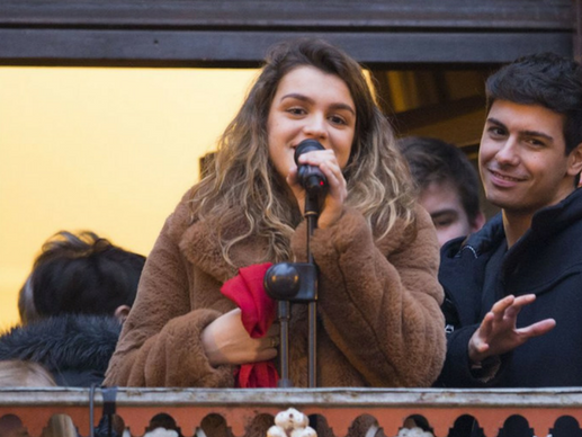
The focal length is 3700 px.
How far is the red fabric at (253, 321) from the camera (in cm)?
937.5
